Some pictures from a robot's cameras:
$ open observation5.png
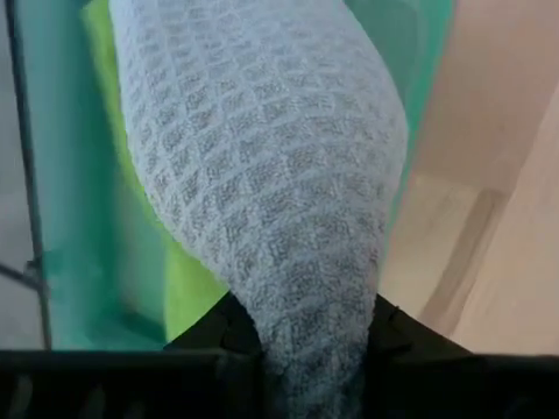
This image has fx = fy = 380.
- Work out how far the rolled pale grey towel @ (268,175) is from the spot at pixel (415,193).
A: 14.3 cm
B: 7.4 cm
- A
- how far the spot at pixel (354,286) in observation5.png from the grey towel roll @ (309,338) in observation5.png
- 1.4 cm
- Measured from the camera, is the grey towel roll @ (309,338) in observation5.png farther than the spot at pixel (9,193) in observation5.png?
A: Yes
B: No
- B
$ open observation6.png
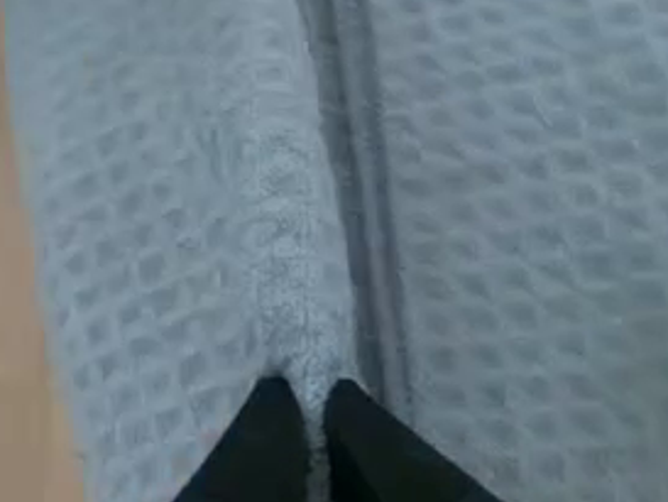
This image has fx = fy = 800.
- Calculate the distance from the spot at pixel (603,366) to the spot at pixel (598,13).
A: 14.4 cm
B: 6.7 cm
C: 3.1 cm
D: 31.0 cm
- B
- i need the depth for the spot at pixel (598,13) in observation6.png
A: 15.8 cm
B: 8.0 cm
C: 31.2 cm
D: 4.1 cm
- A
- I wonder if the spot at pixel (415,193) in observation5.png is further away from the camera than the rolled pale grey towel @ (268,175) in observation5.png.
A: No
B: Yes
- B
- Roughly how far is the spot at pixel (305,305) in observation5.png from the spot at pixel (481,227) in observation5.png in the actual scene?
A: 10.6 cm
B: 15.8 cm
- B
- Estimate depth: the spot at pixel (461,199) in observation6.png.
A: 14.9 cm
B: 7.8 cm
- A
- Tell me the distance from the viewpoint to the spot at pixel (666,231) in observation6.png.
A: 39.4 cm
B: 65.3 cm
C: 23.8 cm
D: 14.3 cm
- D
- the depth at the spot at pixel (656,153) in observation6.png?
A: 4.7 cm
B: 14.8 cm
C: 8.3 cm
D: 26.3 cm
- B
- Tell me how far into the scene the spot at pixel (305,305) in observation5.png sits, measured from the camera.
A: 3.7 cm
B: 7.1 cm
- B
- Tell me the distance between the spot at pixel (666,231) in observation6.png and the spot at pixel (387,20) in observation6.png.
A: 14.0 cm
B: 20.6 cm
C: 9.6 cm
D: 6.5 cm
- D
